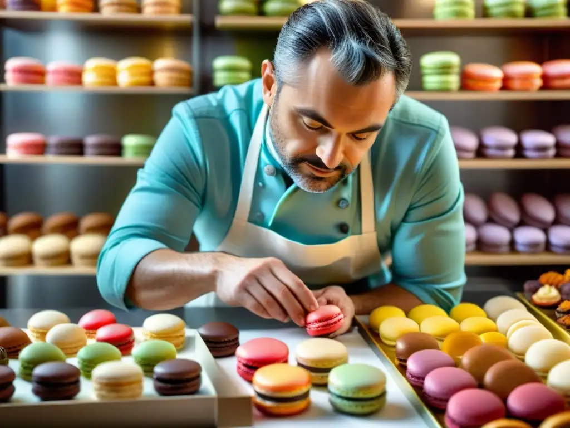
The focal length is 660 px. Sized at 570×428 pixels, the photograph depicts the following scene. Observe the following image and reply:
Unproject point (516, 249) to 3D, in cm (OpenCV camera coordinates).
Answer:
(120, 18, 339)

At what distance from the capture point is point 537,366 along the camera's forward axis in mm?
1095

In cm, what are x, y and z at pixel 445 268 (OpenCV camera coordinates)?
(40, 13, 162)

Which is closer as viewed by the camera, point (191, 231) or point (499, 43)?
point (191, 231)

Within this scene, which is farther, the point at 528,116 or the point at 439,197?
the point at 528,116

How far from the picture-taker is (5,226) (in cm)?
343

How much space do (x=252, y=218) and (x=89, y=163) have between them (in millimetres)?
1963

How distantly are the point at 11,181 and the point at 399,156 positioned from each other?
2773mm

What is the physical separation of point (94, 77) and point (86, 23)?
32cm

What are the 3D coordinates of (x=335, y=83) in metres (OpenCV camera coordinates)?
(0.09, -0.24, 1.22)

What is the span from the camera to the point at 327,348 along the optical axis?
1.15 metres

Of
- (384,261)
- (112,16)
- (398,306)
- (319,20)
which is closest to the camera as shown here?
(319,20)

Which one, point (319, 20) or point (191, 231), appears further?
point (191, 231)

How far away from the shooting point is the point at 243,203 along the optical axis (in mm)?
1642

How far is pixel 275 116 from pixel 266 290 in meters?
0.39

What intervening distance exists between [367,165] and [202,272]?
492 millimetres

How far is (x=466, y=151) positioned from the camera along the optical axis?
11.0 ft

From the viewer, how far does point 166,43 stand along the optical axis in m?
3.65

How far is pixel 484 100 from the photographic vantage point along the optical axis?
3.59 metres

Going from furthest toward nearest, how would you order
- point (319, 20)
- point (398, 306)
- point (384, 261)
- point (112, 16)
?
1. point (112, 16)
2. point (384, 261)
3. point (398, 306)
4. point (319, 20)

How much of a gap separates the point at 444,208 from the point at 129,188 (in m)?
2.46

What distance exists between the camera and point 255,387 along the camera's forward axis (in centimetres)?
102

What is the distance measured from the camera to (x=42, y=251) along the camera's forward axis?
3.30 m
